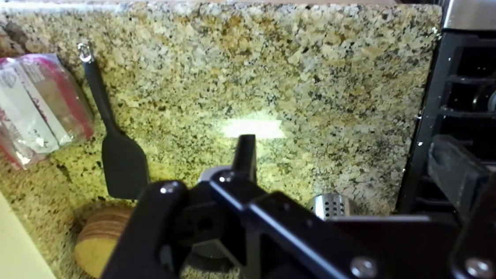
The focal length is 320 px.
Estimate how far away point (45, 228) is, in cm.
70.8
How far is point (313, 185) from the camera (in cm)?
69.1
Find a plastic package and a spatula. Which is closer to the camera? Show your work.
Plastic package: at (46, 116), depth ≈ 56.1 cm
Spatula: at (124, 160), depth ≈ 67.8 cm
Comparison: 56.1 < 67.8
Closer to the camera: plastic package
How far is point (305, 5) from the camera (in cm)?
49.8
